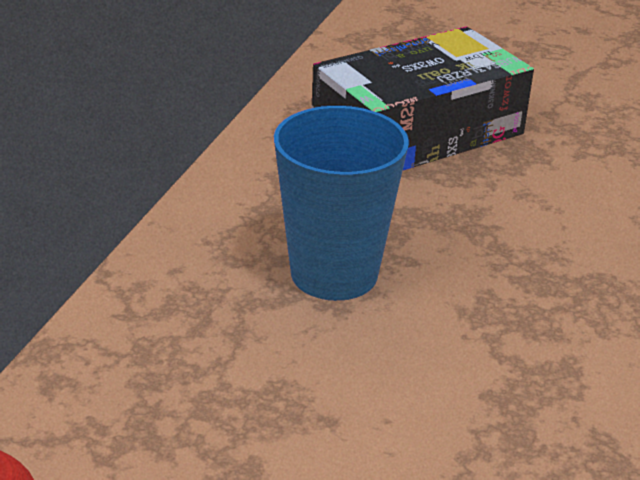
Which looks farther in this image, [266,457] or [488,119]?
[488,119]

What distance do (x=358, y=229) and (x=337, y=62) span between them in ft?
0.80

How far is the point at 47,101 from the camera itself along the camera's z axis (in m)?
2.58

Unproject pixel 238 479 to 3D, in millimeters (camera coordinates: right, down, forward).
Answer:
(-47, 138, 657)

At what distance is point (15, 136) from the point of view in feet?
8.03

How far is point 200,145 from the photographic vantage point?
244.2 cm

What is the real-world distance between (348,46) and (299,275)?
395mm

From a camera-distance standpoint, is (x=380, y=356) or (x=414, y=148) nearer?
(x=380, y=356)

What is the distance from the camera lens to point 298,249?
2.553ft

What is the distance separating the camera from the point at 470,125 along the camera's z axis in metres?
0.95

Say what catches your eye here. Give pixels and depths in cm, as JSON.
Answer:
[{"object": "box", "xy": [434, 91], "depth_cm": 91.6}]

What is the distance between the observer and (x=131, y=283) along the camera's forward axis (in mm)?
803

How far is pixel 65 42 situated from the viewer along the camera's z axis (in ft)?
9.27

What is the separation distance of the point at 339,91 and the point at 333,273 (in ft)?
0.67

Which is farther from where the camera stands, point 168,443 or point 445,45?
point 445,45

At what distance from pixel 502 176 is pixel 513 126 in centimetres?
6.6

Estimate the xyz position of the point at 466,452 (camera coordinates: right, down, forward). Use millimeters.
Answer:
(87, 127, 681)

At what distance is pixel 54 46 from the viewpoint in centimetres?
280.4
